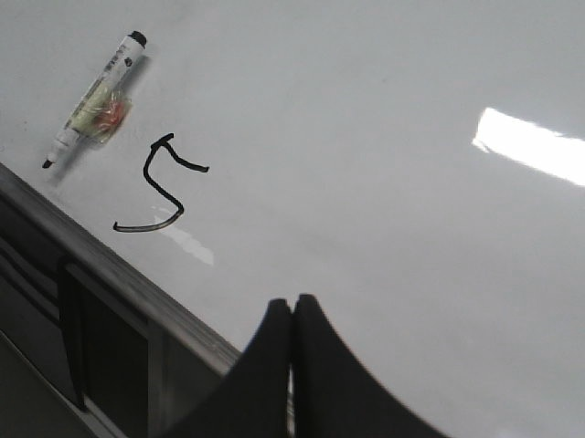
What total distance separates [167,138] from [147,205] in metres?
0.056

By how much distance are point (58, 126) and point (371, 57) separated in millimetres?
274

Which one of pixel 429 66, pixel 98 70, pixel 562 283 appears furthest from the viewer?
pixel 98 70

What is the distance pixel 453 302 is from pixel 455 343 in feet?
0.074

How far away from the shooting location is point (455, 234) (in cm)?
26.8

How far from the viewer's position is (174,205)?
1.094ft

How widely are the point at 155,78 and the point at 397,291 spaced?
0.856ft

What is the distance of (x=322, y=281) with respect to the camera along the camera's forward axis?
0.932ft

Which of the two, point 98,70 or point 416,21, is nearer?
point 416,21

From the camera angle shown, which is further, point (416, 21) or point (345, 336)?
point (416, 21)

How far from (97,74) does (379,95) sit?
252mm

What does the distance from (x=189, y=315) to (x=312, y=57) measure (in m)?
0.205

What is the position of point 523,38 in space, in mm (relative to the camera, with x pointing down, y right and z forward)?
(-109, 144, 287)

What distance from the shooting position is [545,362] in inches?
9.33

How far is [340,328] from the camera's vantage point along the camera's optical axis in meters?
0.273

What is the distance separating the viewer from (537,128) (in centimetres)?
27.0

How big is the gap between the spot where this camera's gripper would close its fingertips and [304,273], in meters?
0.172

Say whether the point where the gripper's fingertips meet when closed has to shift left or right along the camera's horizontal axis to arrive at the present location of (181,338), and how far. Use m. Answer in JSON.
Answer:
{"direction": "left", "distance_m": 0.076}

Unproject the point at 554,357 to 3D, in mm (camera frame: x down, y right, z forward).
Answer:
(78, 135, 236)

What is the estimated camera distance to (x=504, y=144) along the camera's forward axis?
27.4 centimetres

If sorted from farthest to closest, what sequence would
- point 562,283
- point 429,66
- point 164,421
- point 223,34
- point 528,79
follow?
1. point 164,421
2. point 223,34
3. point 429,66
4. point 528,79
5. point 562,283

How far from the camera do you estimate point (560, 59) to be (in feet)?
0.906

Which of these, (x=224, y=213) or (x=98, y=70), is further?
(x=98, y=70)

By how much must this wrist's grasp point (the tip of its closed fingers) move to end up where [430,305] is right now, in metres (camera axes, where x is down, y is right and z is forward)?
(0.024, 0.078, 0.144)

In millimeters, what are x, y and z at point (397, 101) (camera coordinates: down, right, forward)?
(-73, 68, 303)

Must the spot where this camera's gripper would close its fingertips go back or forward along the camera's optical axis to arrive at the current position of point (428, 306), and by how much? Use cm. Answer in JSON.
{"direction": "forward", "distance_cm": 14.4}

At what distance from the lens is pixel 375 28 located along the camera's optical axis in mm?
324
